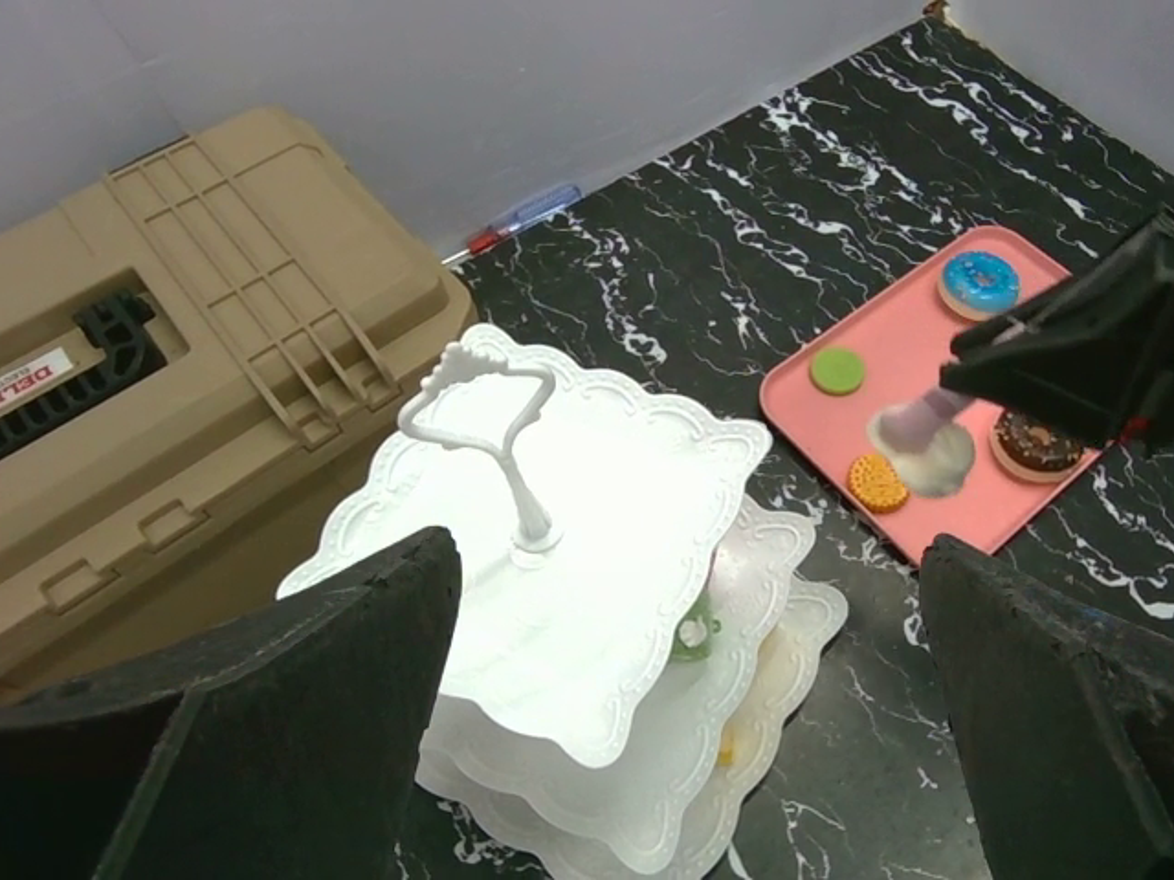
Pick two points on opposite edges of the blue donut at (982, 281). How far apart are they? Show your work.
Real size ≈ 7.2 cm
Edge pixels: (942, 301), (1013, 266)
Apparent size = √((1013 - 942)² + (301 - 266)²) = 79 px
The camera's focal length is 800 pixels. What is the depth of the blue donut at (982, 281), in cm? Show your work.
Depth = focal length · real size / apparent size = 800 · 7.2 / 79 = 72.9 cm
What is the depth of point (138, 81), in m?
0.50
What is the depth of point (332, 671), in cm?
9.7
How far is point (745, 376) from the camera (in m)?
0.66
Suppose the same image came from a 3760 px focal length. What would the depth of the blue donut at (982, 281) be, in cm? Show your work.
Depth = focal length · real size / apparent size = 3760 · 7.2 / 79 = 342.7 cm
